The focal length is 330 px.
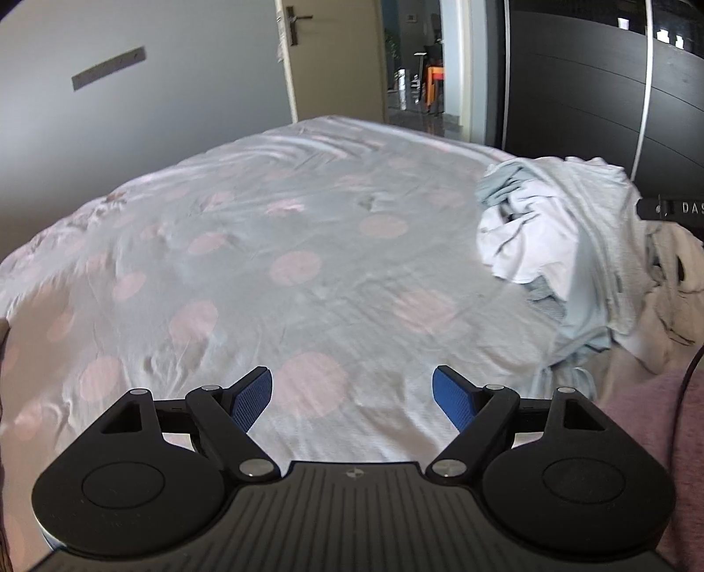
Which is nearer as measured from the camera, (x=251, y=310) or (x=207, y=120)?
(x=251, y=310)

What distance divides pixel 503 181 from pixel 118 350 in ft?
1.902

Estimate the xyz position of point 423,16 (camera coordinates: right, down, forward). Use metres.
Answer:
(1.108, -4.345, 3.670)

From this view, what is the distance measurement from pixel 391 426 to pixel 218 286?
0.293 metres

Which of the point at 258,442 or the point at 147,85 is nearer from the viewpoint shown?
the point at 258,442

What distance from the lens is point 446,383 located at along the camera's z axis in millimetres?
128

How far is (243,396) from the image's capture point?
108 mm

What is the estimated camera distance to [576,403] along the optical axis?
0.079 meters

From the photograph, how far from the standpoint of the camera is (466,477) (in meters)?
0.057

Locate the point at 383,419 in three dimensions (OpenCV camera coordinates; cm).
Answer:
(2.6, 10.8, 26.5)

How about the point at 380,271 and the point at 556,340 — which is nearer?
the point at 556,340

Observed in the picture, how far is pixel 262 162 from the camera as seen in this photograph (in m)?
0.788

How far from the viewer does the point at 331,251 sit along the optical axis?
45.3 cm

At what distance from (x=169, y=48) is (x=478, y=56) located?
1.656 meters

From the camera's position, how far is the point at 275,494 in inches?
2.05

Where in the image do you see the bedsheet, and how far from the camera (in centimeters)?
(263, 246), 48.0 centimeters

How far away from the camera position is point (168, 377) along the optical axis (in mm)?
308

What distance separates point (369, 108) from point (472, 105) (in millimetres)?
760
